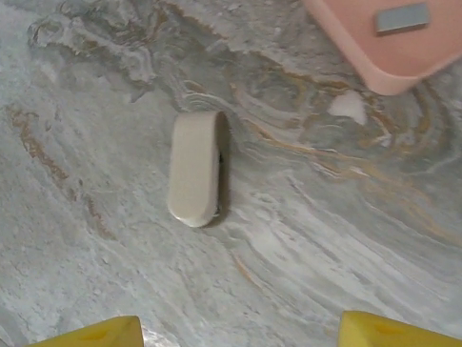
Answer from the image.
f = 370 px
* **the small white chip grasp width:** 0.014 m
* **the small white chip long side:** 0.028 m
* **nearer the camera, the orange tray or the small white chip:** The orange tray
